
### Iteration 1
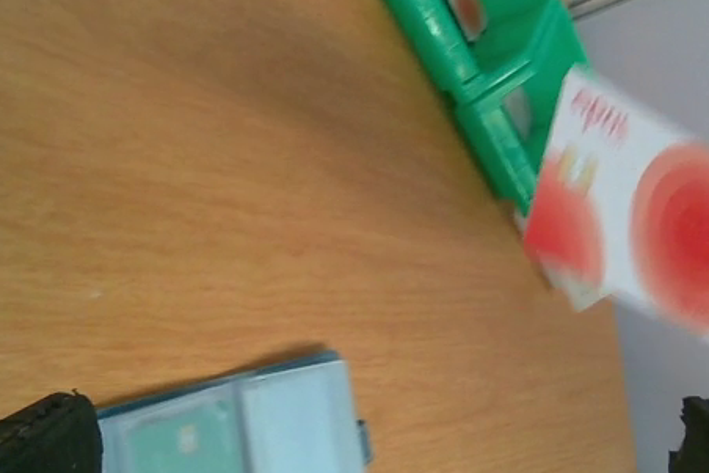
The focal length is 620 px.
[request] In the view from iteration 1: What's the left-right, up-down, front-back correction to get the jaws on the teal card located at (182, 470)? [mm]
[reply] 86 millimeters left / 139 millimeters down / 113 millimeters forward

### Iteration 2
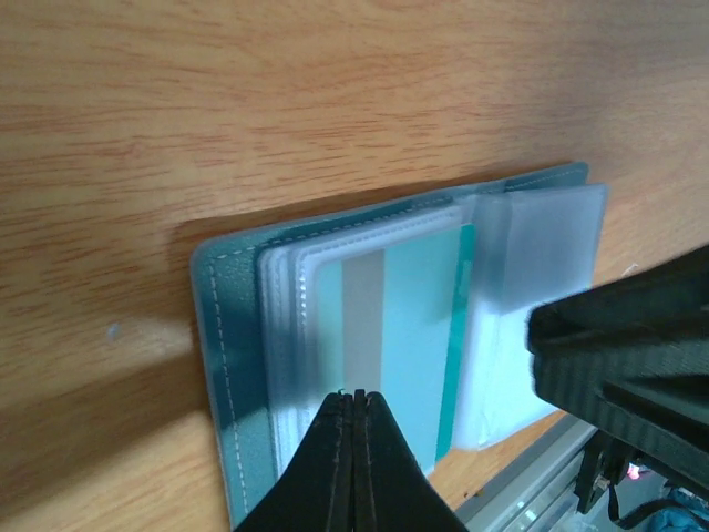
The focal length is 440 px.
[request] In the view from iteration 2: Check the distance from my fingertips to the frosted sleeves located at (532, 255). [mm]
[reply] 81 millimeters
